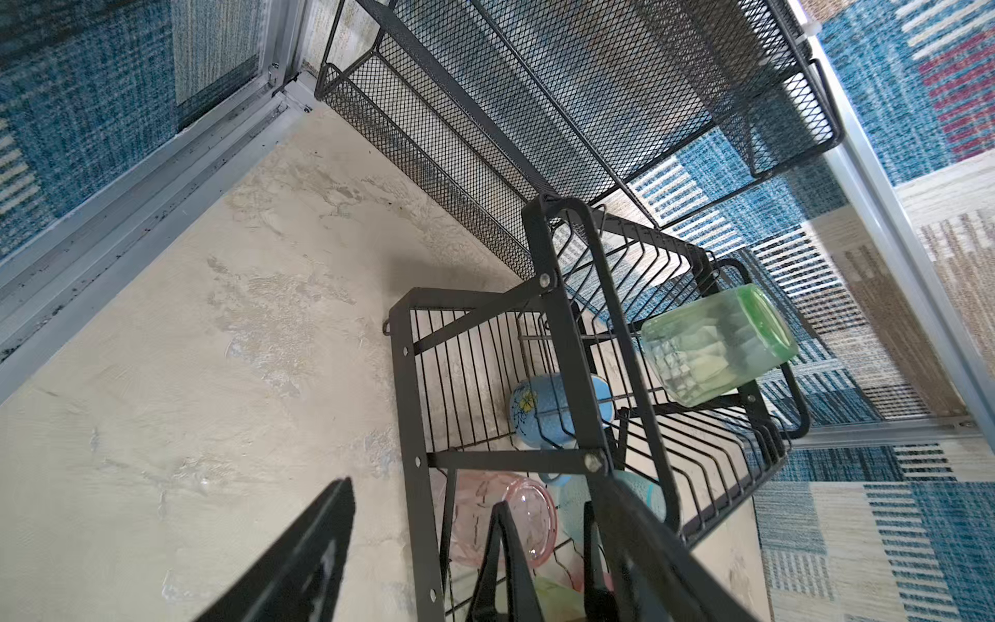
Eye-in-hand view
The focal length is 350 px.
The forward distance from the fingertips along the gripper's pointing direction to the blue mug at pixel 540,415 is 23.8 cm.
The side-to-side move that centers the gripper on the blue mug at pixel 540,415 is 6.8 cm right.
